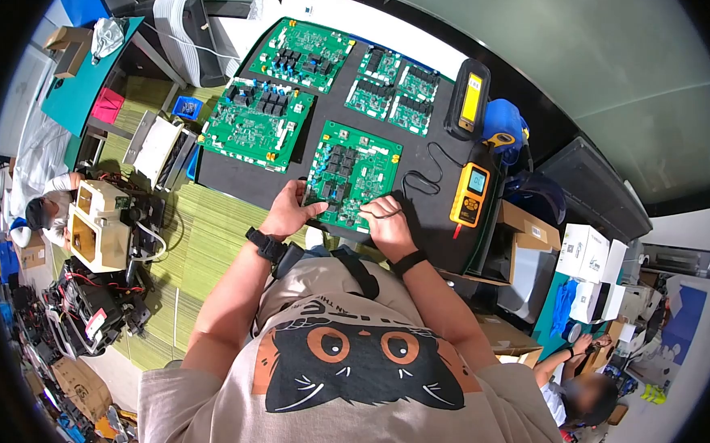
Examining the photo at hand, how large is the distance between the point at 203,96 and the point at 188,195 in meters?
0.613

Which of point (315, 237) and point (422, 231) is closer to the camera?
point (422, 231)

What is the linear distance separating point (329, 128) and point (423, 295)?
0.368m

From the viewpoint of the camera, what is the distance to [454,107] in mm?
502

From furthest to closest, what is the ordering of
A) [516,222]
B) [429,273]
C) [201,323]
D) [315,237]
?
[315,237], [516,222], [429,273], [201,323]

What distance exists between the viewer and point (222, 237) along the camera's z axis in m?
1.273

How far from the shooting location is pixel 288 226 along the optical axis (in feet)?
1.284

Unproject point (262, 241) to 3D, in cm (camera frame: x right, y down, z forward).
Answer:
(-14.4, 3.2, 36.6)

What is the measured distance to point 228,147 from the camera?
1.394 ft

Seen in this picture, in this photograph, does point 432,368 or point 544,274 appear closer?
point 432,368

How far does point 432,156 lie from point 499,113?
7.87 inches

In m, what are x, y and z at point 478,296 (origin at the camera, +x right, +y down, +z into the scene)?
(0.710, 0.435, 1.258)

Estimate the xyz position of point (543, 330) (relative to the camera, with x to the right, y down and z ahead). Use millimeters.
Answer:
(778, 463, 737)

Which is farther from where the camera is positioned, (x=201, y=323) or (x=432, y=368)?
(x=201, y=323)

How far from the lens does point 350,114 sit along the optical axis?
1.638 ft

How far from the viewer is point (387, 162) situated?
513mm

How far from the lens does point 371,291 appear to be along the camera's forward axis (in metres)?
0.351

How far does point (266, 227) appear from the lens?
0.379 meters

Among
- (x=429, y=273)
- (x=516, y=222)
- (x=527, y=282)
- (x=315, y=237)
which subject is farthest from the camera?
(x=315, y=237)

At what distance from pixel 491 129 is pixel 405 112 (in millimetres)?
209

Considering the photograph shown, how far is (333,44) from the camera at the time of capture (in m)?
0.477

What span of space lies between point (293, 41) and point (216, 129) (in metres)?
0.280

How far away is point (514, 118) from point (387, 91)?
30.4 cm
